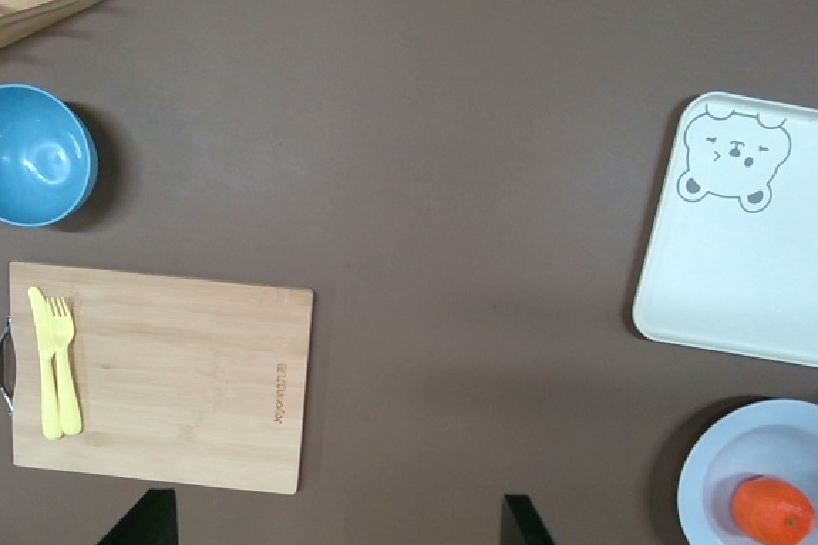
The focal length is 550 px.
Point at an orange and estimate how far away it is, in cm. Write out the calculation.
Position in the image: (773, 510)
Edge pixels: (757, 539), (789, 484)
Apparent span = sqrt((789 - 757)^2 + (539 - 484)^2) = 64 px
True span ≈ 7.1 cm
Depth = focal length * true span / apparent span = 550 * 7.1 / 64 = 61.0 cm
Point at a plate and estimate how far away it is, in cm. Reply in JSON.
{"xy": [770, 437], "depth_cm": 62.2}
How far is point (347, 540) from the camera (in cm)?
66.0
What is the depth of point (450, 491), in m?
0.65
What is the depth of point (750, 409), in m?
0.61
